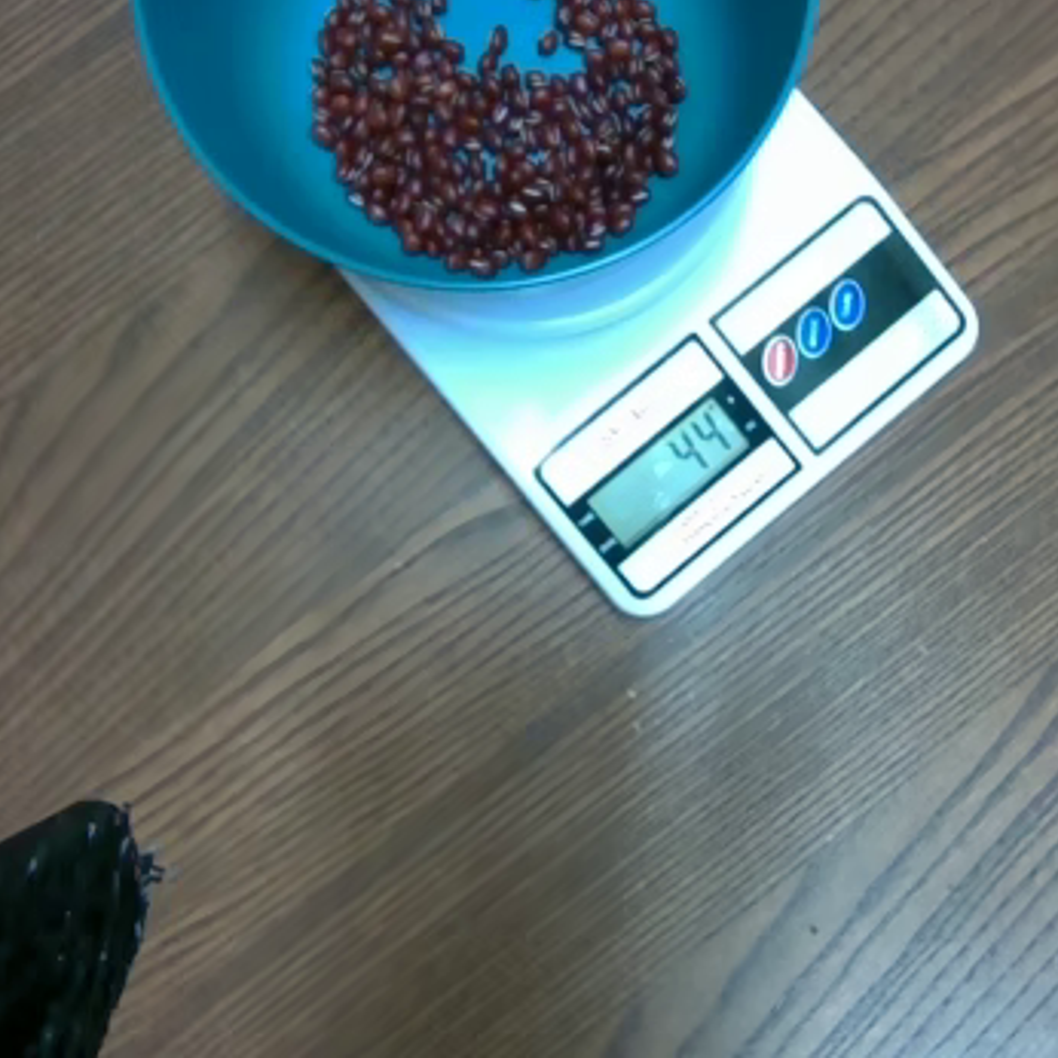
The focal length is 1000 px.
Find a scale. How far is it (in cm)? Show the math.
Pixel: (674, 383)
Endpoints: (494, 454), (855, 157)
Apparent size = √((855 - 494)² + (454 - 157)²) = 467 px
Physical size ≈ 15.1 cm
Distance = focal length × physical size / apparent size = 1000 × 15.1 / 467 = 32.3 cm
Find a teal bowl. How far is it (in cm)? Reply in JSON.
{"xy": [227, 7], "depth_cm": 26.7}
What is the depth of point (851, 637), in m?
0.33
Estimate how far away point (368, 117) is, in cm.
29.3
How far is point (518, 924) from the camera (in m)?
0.32
